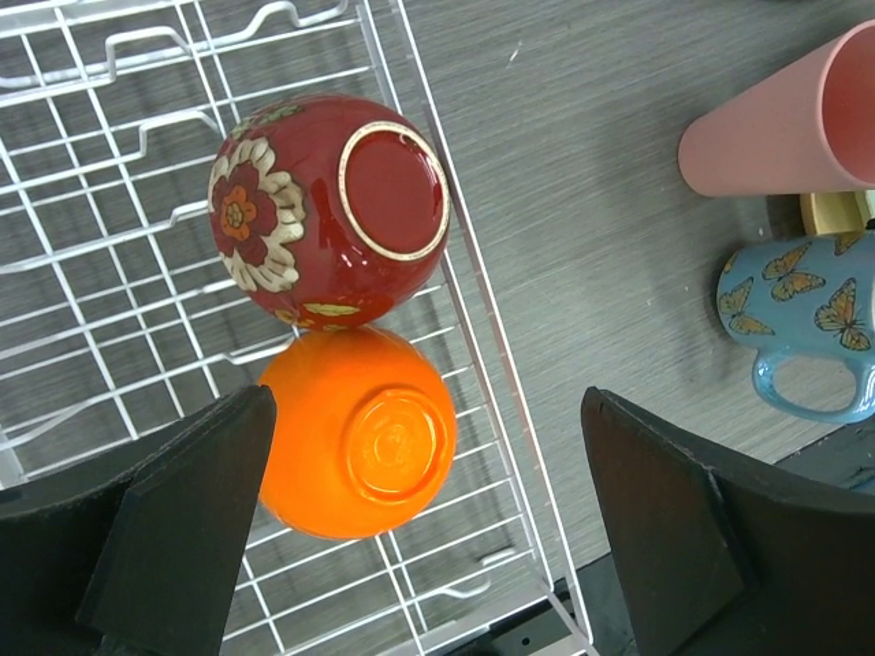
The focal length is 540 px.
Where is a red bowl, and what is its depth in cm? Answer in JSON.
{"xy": [330, 197], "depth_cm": 20.9}
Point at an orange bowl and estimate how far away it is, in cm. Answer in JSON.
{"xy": [362, 450], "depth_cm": 24.3}
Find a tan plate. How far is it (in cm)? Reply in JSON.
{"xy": [827, 212], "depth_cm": 42.0}
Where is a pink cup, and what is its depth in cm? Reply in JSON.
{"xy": [797, 135], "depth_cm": 29.2}
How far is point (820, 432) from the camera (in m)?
0.458
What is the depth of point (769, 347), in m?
0.381
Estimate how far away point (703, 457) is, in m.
0.092
